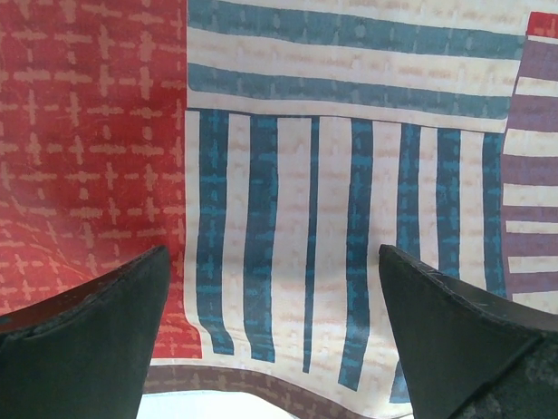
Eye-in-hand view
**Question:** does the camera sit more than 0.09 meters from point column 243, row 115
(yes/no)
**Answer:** Yes.

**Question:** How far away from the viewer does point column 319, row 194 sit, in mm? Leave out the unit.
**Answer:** 156

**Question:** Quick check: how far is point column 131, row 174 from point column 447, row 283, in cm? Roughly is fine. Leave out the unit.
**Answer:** 13

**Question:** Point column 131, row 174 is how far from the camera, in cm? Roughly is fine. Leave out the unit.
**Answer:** 15

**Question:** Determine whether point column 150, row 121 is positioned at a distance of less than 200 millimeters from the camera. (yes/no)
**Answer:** Yes.

